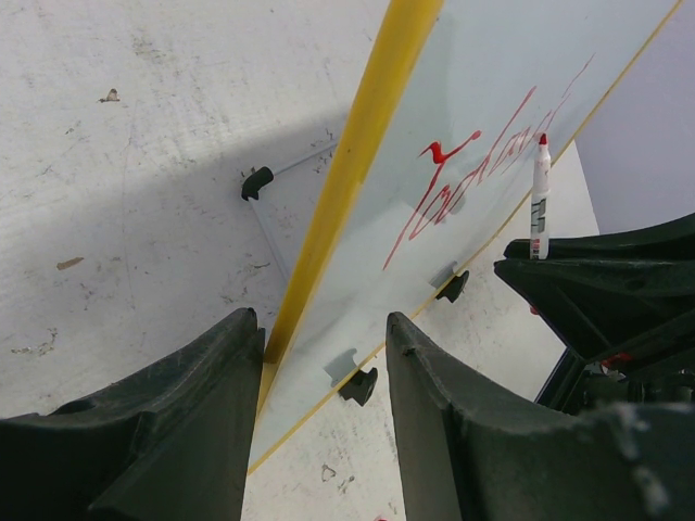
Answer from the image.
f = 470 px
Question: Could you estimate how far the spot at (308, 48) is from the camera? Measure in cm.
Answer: 35.3cm

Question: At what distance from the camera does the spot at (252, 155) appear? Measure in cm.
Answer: 30.8cm

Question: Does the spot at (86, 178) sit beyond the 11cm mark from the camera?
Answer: yes

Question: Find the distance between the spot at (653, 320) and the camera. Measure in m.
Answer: 0.253m

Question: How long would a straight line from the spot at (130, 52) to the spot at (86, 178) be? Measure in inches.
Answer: 3.1in

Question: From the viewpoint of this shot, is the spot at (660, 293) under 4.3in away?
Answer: no

